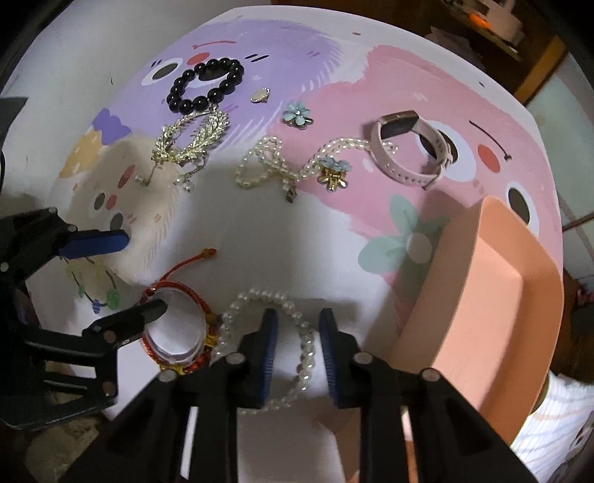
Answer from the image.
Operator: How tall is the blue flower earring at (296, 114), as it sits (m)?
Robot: 0.016 m.
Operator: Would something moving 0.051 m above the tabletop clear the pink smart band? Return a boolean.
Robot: True
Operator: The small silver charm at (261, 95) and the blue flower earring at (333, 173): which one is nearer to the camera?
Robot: The blue flower earring.
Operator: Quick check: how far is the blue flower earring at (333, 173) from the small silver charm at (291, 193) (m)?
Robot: 0.031 m.
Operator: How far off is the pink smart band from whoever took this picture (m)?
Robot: 0.137 m.
